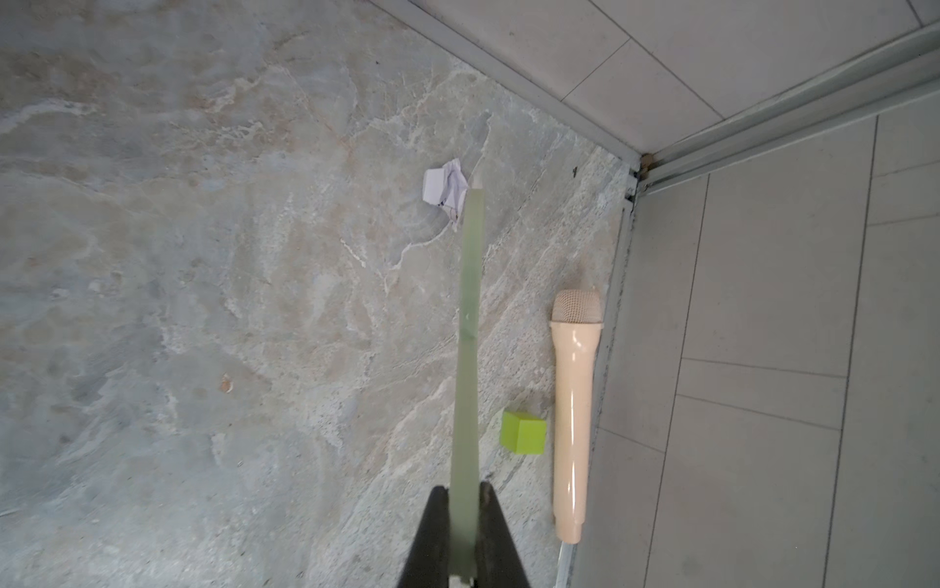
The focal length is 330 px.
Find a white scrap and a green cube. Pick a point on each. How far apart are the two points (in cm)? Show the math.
White scrap: pixel (444, 191), depth ≈ 28.4 cm
Green cube: pixel (523, 432), depth ≈ 29.6 cm
Offset across the image ≈ 21.0 cm
Depth offset = 29.6 - 28.4 = 1.2 cm
Straight-line distance = √(offset across the image² + depth offset²) = √(21.0² + 1.2²) = 21.0 cm
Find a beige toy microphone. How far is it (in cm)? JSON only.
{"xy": [572, 407], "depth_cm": 31.7}
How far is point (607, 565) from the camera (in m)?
0.375
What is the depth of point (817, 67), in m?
0.273
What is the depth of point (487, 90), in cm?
31.2
